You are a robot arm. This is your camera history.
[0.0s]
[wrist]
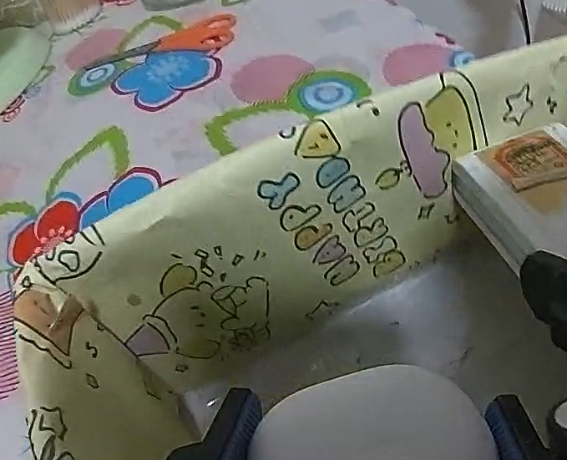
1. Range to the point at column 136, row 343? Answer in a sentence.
The point at column 136, row 343 appears at a camera distance of 15.4 cm.
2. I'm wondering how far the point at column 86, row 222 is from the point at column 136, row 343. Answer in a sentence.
The point at column 86, row 222 lies at a distance from the point at column 136, row 343 of about 14.3 cm.
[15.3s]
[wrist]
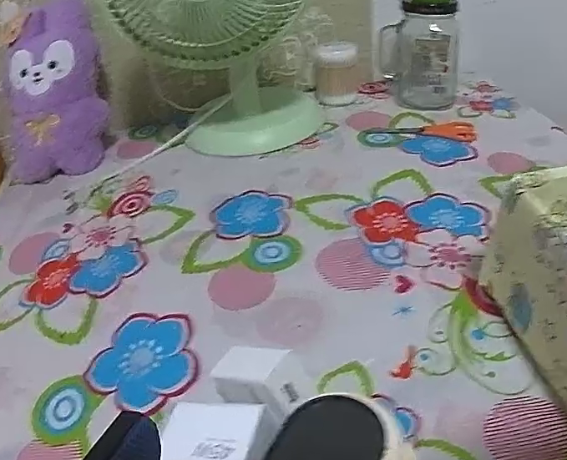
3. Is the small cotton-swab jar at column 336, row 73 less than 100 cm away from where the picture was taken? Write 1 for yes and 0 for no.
1
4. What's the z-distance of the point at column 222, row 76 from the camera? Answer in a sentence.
The point at column 222, row 76 appears at a camera distance of 69.8 cm.
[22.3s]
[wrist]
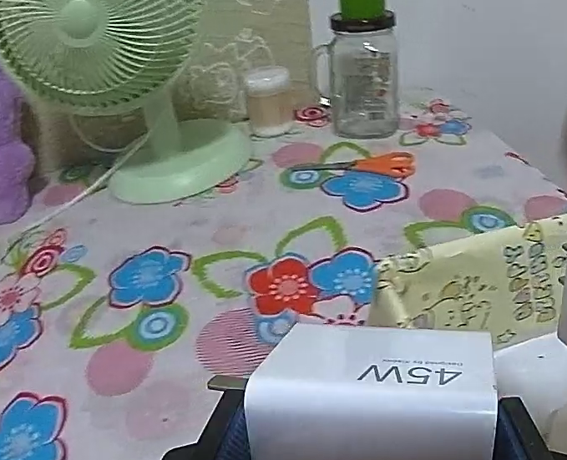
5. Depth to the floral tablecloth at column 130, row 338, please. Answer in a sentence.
In this image, the depth of the floral tablecloth at column 130, row 338 is roughly 37.0 cm.
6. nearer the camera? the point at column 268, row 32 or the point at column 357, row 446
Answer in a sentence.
In the depth comparison of the point at column 268, row 32 and the point at column 357, row 446, the closer one is the point at column 357, row 446.
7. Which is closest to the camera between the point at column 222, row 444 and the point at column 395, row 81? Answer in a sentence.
From the camera's viewpoint, the closer of the point at column 222, row 444 and the point at column 395, row 81 is the point at column 222, row 444.
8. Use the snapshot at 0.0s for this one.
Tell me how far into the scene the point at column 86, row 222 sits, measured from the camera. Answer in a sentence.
The point at column 86, row 222 lies at roughly 27.5 cm from the camera.
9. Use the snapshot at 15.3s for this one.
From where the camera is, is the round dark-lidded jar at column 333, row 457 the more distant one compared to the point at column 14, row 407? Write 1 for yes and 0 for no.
0
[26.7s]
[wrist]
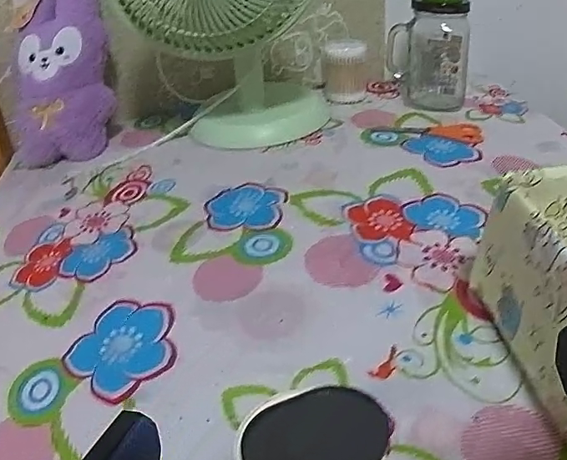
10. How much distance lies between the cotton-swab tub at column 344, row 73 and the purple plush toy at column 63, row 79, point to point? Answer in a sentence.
Between the cotton-swab tub at column 344, row 73 and the purple plush toy at column 63, row 79, the distance is 35.3 cm.
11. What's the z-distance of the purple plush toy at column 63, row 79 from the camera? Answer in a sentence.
The purple plush toy at column 63, row 79 is at a depth of 56.0 cm.
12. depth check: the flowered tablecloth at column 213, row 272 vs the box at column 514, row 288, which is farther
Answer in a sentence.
In terms of distance to the camera, between the flowered tablecloth at column 213, row 272 and the box at column 514, row 288 the larger belongs to the flowered tablecloth.
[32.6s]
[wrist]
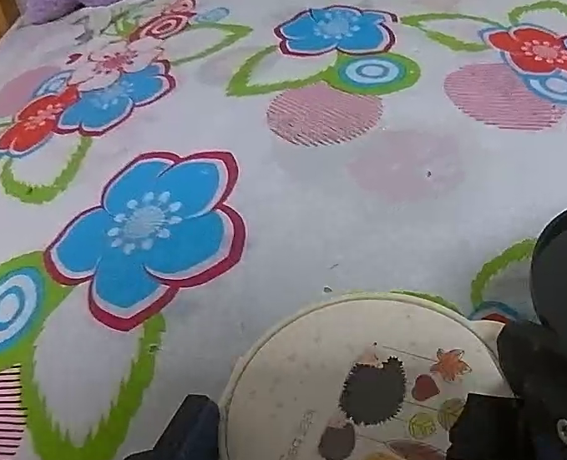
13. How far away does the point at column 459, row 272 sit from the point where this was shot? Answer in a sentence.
The point at column 459, row 272 lies at roughly 15.8 cm from the camera.
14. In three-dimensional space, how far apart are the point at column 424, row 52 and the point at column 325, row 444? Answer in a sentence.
Between the point at column 424, row 52 and the point at column 325, row 444, the distance is 22.5 cm.
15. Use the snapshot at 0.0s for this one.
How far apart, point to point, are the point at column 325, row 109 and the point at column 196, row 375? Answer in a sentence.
The segment joining the point at column 325, row 109 and the point at column 196, row 375 has a length of 17.4 cm.
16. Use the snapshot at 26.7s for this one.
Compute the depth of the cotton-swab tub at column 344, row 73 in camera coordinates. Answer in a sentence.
Seen from the camera, the cotton-swab tub at column 344, row 73 lies at a depth of 64.0 cm.
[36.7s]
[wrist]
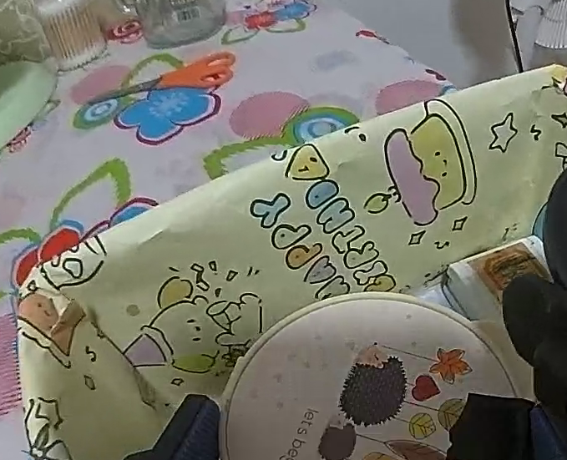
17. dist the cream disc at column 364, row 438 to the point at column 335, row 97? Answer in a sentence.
distance from the cream disc at column 364, row 438 to the point at column 335, row 97 is roughly 27.1 cm
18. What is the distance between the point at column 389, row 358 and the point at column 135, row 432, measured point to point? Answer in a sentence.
In the real scene, the point at column 389, row 358 and the point at column 135, row 432 are separated by 7.9 cm, point to point.
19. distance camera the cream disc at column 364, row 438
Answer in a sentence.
From where the picture was taken, the cream disc at column 364, row 438 is about 10.8 cm away.
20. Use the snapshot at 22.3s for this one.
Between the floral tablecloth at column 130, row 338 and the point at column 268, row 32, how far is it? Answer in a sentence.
Going straight from the point at column 268, row 32 to the floral tablecloth at column 130, row 338 covers 43.6 cm.
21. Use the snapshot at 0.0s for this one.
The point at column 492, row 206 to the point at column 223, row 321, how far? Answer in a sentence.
In the real scene, the point at column 492, row 206 and the point at column 223, row 321 are separated by 9.0 cm, point to point.
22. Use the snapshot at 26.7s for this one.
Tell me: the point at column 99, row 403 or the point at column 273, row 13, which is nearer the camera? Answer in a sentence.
Weighing the point at column 99, row 403 against the point at column 273, row 13 for camera distance, the nearer is the point at column 99, row 403.
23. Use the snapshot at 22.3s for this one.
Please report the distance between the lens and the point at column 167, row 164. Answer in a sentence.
In camera coordinates, the point at column 167, row 164 has a depth of 55.2 cm.
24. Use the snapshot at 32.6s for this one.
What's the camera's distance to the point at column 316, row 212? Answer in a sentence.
The point at column 316, row 212 is at a depth of 18.8 cm.
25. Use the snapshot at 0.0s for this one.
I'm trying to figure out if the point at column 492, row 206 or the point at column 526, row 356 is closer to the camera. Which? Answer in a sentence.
Between the point at column 492, row 206 and the point at column 526, row 356, the one more in the foreground is the point at column 492, row 206.
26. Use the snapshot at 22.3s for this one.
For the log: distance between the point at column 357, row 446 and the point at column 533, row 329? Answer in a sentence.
The point at column 533, row 329 lies at a distance from the point at column 357, row 446 of about 22.4 cm.
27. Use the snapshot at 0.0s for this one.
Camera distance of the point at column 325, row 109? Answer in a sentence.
Along the camera's viewing axis, the point at column 325, row 109 is 29.0 cm out.
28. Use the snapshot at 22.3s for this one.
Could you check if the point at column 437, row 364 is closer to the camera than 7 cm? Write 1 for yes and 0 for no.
0
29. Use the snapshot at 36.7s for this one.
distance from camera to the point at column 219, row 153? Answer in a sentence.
The photo places the point at column 219, row 153 at a depth of 31.9 cm.
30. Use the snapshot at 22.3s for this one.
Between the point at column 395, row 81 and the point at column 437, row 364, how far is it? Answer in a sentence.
In the real scene, the point at column 437, row 364 and the point at column 395, row 81 are separated by 48.9 cm, point to point.
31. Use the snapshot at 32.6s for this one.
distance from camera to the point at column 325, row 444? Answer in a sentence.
The depth of the point at column 325, row 444 is 11.1 cm.
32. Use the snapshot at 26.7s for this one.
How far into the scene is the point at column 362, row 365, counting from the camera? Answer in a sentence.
The point at column 362, row 365 is at a depth of 29.9 cm.
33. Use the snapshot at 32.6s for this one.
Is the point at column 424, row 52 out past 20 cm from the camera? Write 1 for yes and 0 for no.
1
